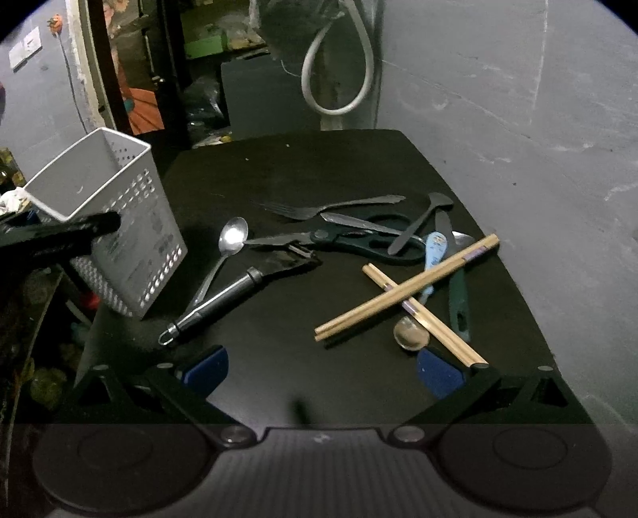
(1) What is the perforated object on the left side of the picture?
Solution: A white plastic basket
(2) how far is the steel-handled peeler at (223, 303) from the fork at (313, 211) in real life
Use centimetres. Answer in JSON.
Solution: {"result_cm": 15.7}
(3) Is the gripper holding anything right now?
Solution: No, the gripper is open and there is nothing between its fingers.
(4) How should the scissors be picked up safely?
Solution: Grip them by the dark handles with the blades kept closed, after moving aside any utensils lying over them.
